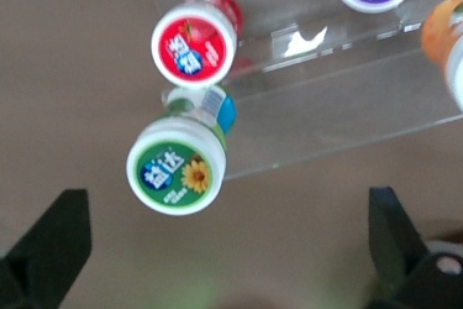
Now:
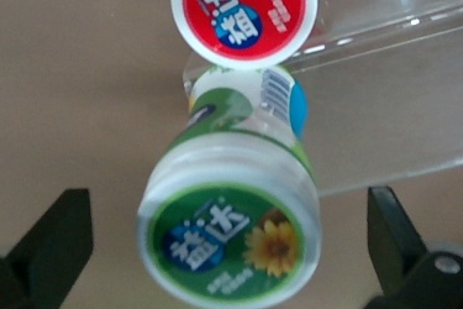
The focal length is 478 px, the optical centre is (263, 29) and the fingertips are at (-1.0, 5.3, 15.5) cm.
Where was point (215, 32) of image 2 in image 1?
[177, 66]
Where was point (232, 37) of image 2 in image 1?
[186, 69]
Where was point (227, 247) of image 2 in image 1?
[173, 175]
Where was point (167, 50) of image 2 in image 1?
[153, 77]
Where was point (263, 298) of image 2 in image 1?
[192, 205]
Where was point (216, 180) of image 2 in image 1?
[167, 139]
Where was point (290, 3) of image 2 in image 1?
[218, 48]
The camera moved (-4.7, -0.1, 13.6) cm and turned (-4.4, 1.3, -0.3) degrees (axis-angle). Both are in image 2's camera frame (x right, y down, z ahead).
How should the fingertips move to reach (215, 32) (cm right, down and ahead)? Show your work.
In image 1: (177, 66)
Lens distortion: small
Without the rotation = (177, 66) rotated by (4.4, -1.3, 0.3) degrees = (166, 29)
Parallax in x = 166 - 215 = -49 px
Pixels from centre = 166 - 263 = -97 px
Depth = (focal length * move right - pixels from centre * move ahead) / parallax = (478 * (-4.7) - (-97) * 13.6) / (-49) = (-2246.6 - (-1319.2)) / (-49) = -927.4 / (-49) = 18.9 cm
Right of the camera = (x - centre x) * depth / focal length = (215 - 263) * 18.9 / 478 = -1.9 cm
Down from the camera = (y - centre y) * depth / focal length = (32 - 29) * 18.9 / 478 = 0.1 cm
From the fingertips = (right, down, depth) - fingertips = (-1.9, 0.1, 18.9) - (-1.0, 5.3, 15.5) = (-0.9, -5.2, 3.4) cm
Is that point where the fingertips would close? no
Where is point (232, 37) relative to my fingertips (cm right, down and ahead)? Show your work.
In image 1: (186, 69)
Lens distortion: small
Without the rotation = (186, 69) rotated by (4.4, -1.3, 0.3) degrees = (175, 32)
Parallax in x = 175 - 232 = -57 px
Pixels from centre = 175 - 263 = -88 px
Depth = (focal length * move right - pixels from centre * move ahead) / parallax = (478 * (-4.7) - (-88) * 13.6) / (-57) = (-2246.6 - (-1196.8)) / (-57) = -1049.8 / (-57) = 18.4 cm
Right of the camera = (x - centre x) * depth / focal length = (232 - 263) * 18.4 / 478 = -1.2 cm
Down from the camera = (y - centre y) * depth / focal length = (37 - 29) * 18.4 / 478 = 0.3 cm
From the fingertips = (right, down, depth) - fingertips = (-1.2, 0.3, 18.4) - (-1.0, 5.3, 15.5) = (-0.2, -5.0, 2.9) cm
Is that point where the fingertips would close? no
